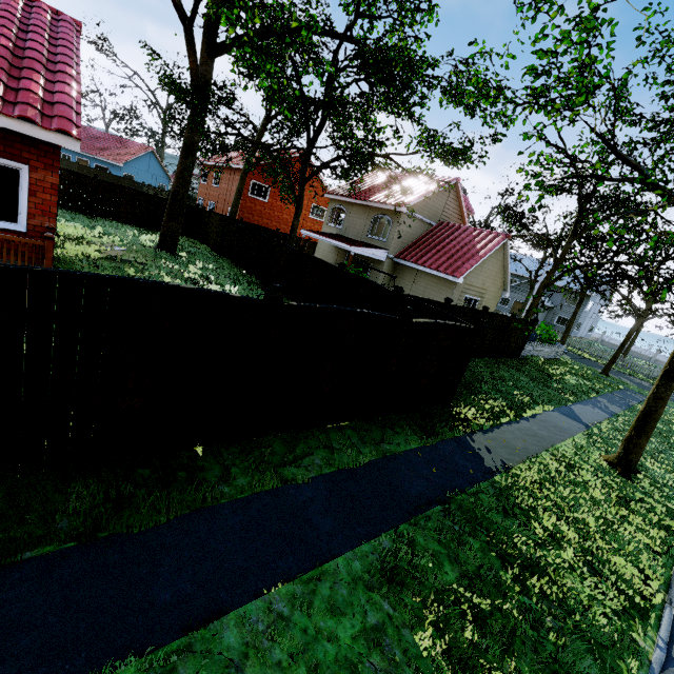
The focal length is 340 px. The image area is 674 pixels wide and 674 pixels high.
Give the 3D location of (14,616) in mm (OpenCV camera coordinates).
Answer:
(-2593, 2246, 2707)

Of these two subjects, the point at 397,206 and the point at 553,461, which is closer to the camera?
the point at 553,461

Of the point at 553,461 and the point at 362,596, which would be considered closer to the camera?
the point at 362,596

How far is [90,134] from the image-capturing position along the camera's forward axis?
144 feet

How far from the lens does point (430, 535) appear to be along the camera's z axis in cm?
489

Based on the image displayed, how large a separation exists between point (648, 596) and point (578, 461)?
4.20 m

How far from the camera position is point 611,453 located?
1023 cm

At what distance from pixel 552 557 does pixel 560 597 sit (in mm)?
733

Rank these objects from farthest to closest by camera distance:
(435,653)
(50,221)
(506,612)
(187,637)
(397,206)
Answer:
(397,206)
(50,221)
(506,612)
(435,653)
(187,637)

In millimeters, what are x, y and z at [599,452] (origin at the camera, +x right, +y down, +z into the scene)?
(7858, 3449, 10078)

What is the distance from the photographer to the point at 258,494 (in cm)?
462

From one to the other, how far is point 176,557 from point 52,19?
13.9 meters

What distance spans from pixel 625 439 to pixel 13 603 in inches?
488

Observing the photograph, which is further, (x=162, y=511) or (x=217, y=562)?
(x=162, y=511)

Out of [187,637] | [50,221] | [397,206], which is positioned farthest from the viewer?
[397,206]

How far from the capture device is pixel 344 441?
6.27m

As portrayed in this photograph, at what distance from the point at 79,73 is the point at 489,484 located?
1347 centimetres

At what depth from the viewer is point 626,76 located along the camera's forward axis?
6.05 m

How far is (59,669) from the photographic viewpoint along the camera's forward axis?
8.23 ft

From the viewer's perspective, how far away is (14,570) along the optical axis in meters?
2.99

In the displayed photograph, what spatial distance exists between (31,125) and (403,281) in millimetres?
19313

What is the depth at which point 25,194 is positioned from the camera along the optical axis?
24.0 feet

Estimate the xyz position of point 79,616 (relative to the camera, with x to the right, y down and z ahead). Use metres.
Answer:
(-2.16, 2.35, 2.83)
